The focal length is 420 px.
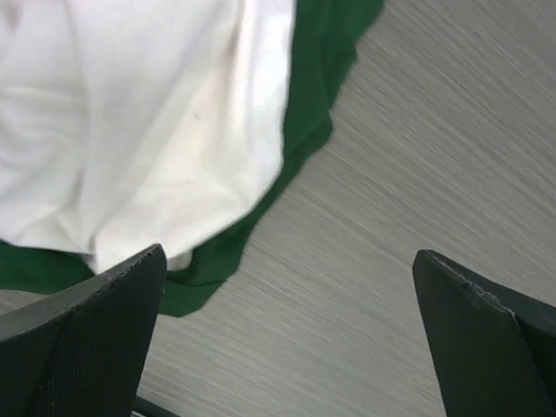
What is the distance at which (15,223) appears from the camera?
222mm

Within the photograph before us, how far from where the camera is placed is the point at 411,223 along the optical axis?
419 millimetres

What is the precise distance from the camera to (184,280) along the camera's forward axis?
0.268 metres

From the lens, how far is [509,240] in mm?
449

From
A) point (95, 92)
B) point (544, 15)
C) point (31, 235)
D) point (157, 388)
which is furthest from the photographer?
point (544, 15)

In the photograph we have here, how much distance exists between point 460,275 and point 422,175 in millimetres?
331

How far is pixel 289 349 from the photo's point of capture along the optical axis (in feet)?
1.282

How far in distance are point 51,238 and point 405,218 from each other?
0.313 meters

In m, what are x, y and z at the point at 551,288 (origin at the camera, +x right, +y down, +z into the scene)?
(0.319, 0.094, 0.464)

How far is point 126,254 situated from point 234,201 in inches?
2.70

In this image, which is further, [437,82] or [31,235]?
[437,82]

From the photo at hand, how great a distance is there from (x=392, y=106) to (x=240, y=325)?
25.9 centimetres

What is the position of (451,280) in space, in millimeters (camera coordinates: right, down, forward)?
(48, 20, 112)

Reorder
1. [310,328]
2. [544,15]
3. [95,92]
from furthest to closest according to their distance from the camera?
[544,15] > [310,328] > [95,92]

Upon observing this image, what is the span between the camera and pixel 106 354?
104 mm

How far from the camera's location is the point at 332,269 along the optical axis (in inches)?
15.72

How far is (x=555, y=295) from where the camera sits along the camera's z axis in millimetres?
466

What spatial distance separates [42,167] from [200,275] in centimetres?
10.9

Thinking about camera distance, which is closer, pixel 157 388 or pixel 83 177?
pixel 83 177

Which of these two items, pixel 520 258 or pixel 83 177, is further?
pixel 520 258

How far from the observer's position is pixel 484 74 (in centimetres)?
43.9

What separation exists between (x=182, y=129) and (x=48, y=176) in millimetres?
71

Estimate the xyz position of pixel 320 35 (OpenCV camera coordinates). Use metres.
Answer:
(0.029, -0.120, 0.285)
